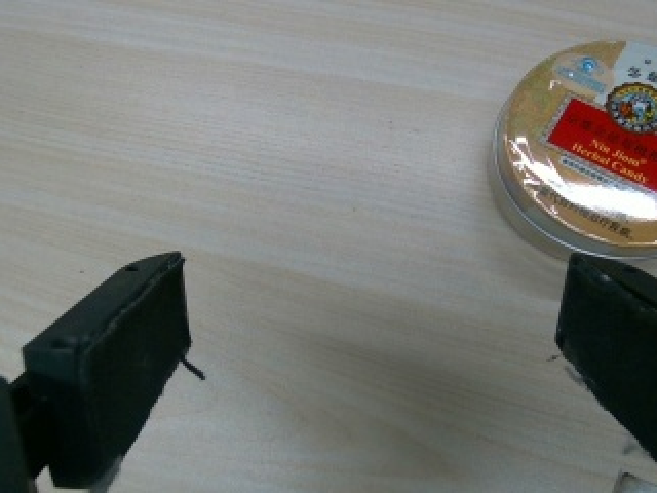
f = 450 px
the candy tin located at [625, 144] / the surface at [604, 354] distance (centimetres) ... 8.1
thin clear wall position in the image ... No thin clear wall in this image
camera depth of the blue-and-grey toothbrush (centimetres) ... Not in this picture
